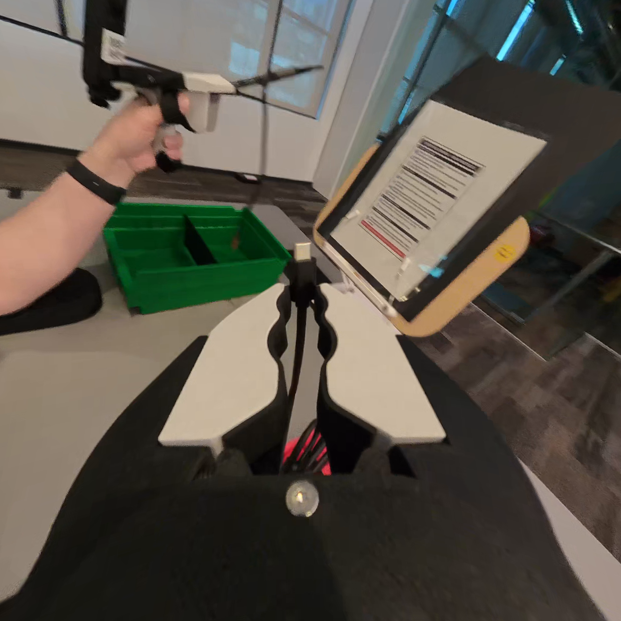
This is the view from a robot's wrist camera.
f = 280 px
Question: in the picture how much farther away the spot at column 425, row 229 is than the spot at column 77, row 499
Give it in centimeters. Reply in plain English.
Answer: Something like 40.6 cm.

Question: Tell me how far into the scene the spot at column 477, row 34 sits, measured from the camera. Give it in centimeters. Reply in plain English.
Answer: Maybe 364.4 cm.

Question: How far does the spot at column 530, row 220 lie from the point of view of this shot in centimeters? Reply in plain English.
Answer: About 467.2 cm from the camera.

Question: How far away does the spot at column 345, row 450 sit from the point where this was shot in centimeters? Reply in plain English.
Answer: Depth: 7.5 cm.

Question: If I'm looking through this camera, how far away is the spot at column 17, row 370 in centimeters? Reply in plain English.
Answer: 34.9 cm or so.

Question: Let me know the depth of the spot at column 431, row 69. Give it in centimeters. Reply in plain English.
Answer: Close to 363.9 cm.

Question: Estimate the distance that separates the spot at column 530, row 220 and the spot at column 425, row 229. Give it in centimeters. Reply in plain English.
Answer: The distance is about 562.6 cm.

